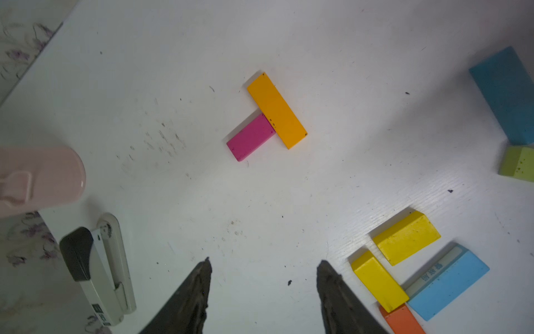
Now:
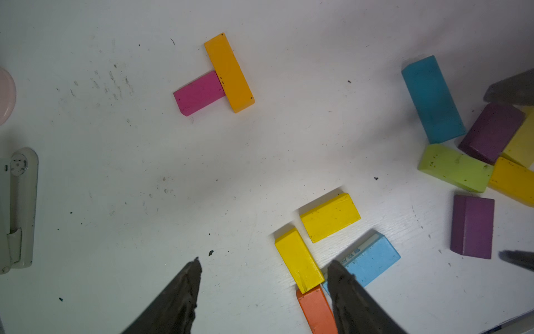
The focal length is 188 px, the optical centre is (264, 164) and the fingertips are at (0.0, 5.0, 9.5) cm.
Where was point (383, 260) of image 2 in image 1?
[471, 274]
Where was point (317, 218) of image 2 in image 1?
[394, 242]
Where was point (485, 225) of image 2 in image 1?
out of view
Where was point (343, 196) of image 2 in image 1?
[419, 217]
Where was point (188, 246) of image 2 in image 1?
[267, 279]
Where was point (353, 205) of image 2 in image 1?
[431, 224]
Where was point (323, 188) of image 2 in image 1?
[393, 209]
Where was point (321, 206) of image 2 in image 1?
[395, 230]
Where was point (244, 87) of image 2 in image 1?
[294, 121]
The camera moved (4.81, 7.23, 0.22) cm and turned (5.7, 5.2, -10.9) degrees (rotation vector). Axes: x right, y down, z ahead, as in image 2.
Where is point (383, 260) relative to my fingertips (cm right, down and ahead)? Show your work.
Match in image 1: (471, 274)
Lens distortion: small
Without the rotation = (471, 274) rotated by (-5.7, -5.2, 10.9) degrees = (425, 326)
Disparity in y = 326 - 260 = 66 px
Pixels from centre = 326 - 164 = 162 px
Depth = (focal length × move down - pixels from centre × move ahead) / disparity = (188 × 7.23 - 162 × 0.22) / 66 = (1359.24 - 35.64) / 66 = 1323.6 / 66 = 20.1 cm
Right of the camera ≈ 12.9 cm
Down from the camera ≈ 9.6 cm
Offset = (right, down, depth) - fingertips = (12.9, 9.6, 20.1) - (0.0, 5.0, 9.5) = (12.9, 4.6, 10.6) cm
Between the fingers? no
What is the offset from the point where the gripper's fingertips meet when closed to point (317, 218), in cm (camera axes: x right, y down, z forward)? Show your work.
Match in image 1: (394, 242)
Lens distortion: small
Without the rotation = (394, 242) rotated by (-5.7, -5.2, 10.9) degrees = (358, 282)
Disparity in y = 282 - 218 = 64 px
Pixels from centre = 282 - 164 = 118 px
Depth = (focal length × move down - pixels from centre × move ahead) / disparity = (188 × 7.23 - 118 × 0.22) / 64 = (1359.24 - 25.96) / 64 = 1333.28 / 64 = 20.8 cm
Right of the camera ≈ 5.9 cm
Down from the camera ≈ 5.6 cm
Offset = (right, down, depth) - fingertips = (5.9, 5.6, 20.8) - (0.0, 5.0, 9.5) = (5.9, 0.6, 11.3) cm
Between the fingers? no
